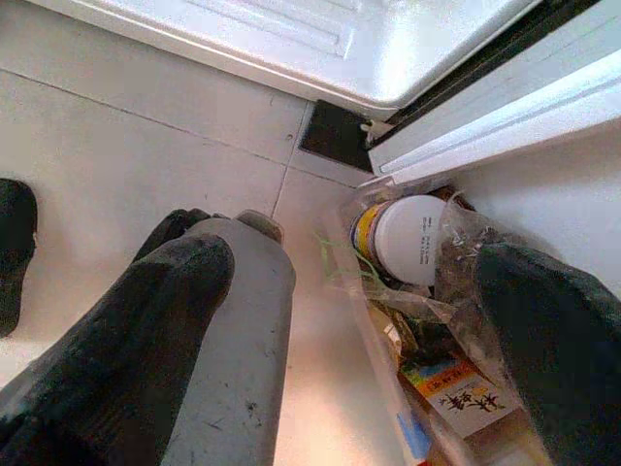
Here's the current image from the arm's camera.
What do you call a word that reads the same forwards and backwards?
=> It is called a palindrome.
The white-lidded jar at column 412, row 239 and the point at column 45, row 168: which one is nearer to the camera? Format: JSON
=> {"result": "white-lidded jar at column 412, row 239"}
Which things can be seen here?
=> There is a jar, some packets, clear plastic wrapping, a door shelf, floor tiles, a grey object and dark gripper fingers.
Determine whether the point at column 427, row 388 is located at a distance greater than 50 cm from the camera. Format: JSON
=> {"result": false}
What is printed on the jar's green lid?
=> The jar's lid is white, not green, and the small dark print on it is too blurry to read.
Let me know the depth of the point at column 258, row 27. (in cm) Format: JSON
=> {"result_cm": 41.0}
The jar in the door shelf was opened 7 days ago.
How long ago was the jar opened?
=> It was opened 7 days ago.
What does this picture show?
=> It looks down past a gripper at an open door shelf, apparently a fridge's, holding a jar and packaged items above a pale tiled floor.
